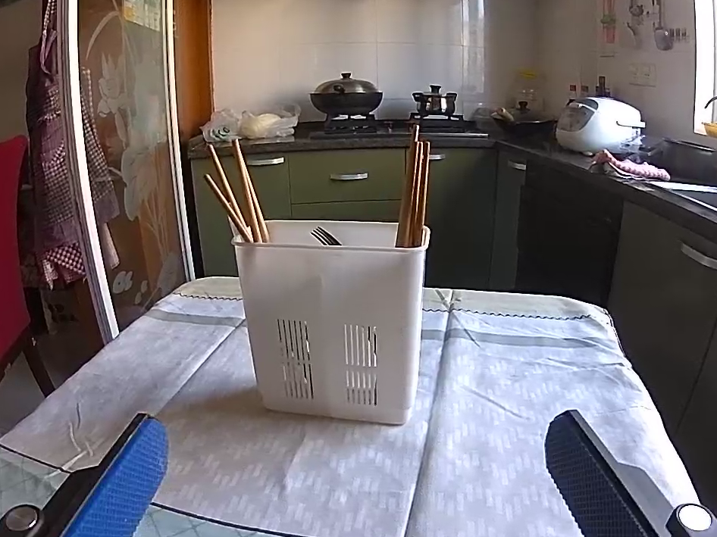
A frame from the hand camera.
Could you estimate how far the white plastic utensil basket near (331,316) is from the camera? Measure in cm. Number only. 34
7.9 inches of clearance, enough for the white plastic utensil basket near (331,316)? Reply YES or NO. YES.
